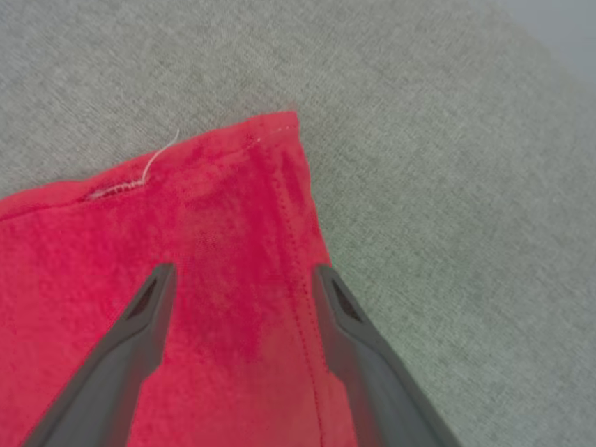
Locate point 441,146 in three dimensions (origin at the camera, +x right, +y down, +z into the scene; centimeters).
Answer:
(6.3, -3.5, 16.5)

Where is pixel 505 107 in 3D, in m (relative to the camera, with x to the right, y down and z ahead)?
(0.096, -0.055, 0.177)

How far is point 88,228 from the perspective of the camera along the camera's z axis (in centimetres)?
12.8

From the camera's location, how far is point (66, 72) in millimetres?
122

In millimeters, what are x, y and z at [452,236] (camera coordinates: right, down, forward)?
(66, 6, 163)

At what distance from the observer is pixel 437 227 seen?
161 millimetres

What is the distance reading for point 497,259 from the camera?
0.17m

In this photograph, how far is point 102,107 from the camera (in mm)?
125

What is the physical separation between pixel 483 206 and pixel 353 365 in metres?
0.12

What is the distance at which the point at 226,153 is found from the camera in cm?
14.1

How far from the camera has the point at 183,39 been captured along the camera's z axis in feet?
0.44

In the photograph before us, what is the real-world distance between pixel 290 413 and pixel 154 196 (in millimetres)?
105

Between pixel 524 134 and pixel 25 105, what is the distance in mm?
221

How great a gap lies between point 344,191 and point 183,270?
74mm

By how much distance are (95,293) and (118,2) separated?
0.396 ft

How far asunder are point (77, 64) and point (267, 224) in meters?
0.10

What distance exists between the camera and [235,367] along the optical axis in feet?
0.46

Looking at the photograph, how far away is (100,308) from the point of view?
0.419 ft
